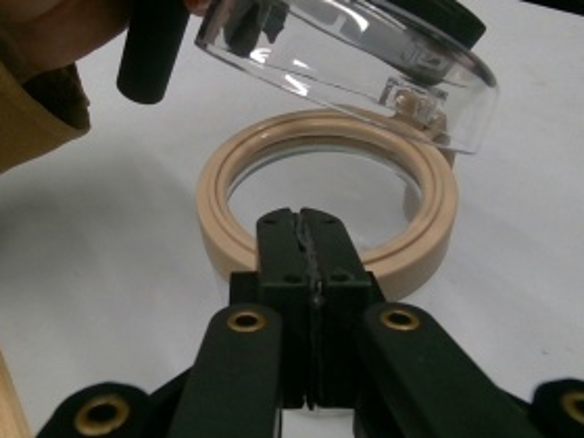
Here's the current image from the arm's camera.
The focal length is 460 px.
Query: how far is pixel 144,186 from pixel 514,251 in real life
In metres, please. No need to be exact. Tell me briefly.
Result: In the real scene, pixel 514,251 and pixel 144,186 are separated by 0.21 m, point to point.
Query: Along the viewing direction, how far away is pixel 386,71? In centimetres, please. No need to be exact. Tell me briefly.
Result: In camera coordinates, pixel 386,71 has a depth of 13 cm.
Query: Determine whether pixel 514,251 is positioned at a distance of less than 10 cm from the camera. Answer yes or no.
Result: No.
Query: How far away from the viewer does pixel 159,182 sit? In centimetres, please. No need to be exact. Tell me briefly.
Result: The estimated depth of pixel 159,182 from the camera is 28 cm.
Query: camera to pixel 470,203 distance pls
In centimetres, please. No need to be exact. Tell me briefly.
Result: The camera is separated from pixel 470,203 by 26 cm.
